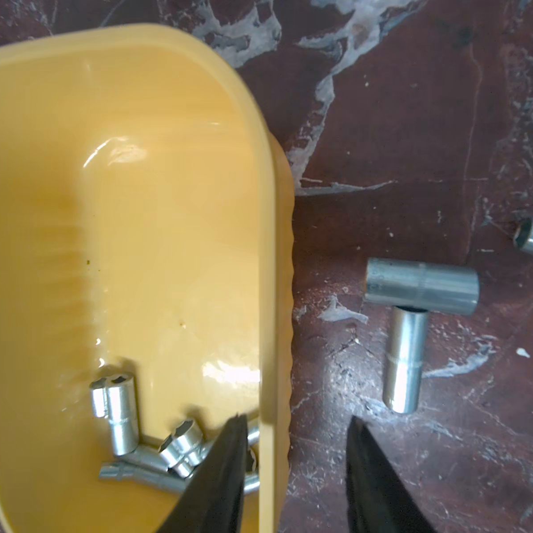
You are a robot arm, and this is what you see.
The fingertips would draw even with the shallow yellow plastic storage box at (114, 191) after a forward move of 12.1 cm.
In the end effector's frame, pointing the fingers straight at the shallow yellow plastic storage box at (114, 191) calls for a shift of 11.2 cm left and 4.1 cm up.
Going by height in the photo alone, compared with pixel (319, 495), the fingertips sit higher.
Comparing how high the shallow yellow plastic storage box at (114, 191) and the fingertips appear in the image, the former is higher.
